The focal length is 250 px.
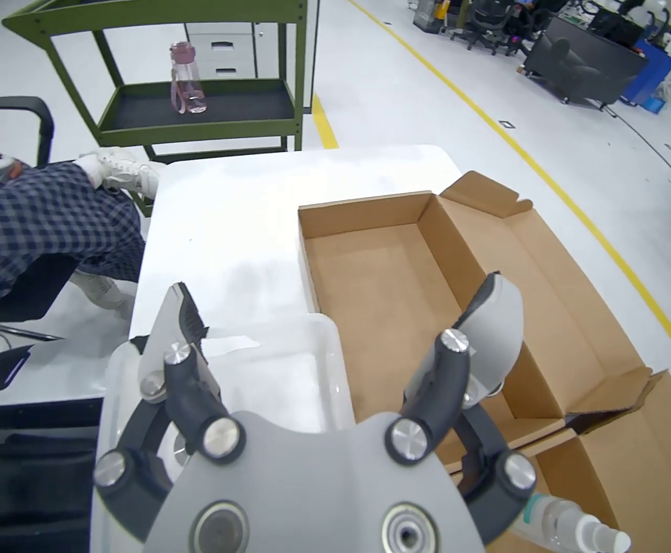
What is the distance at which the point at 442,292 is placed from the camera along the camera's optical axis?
0.361m

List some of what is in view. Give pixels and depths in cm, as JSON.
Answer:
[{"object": "green cart", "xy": [200, 105], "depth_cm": 90.9}]

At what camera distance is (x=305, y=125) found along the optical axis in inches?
66.17

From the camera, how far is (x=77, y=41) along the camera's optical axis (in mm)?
2229

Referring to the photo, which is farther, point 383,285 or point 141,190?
point 141,190

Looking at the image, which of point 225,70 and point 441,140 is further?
point 441,140

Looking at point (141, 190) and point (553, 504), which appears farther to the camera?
point (141, 190)

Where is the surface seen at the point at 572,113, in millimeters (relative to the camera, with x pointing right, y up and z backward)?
(2595, 1588, -2325)

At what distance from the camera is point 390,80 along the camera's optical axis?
2.209m

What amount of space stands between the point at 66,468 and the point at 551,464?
0.821 meters

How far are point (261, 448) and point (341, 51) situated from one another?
3.378 meters

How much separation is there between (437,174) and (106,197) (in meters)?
0.729

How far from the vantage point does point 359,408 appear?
0.920ft

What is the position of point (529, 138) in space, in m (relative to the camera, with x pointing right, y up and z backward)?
(1.660, 1.034, -1.888)

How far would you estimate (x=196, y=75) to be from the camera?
0.881 metres

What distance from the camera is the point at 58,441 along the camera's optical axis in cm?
48.4

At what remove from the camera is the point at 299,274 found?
1.217 feet

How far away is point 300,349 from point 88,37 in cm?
392.5
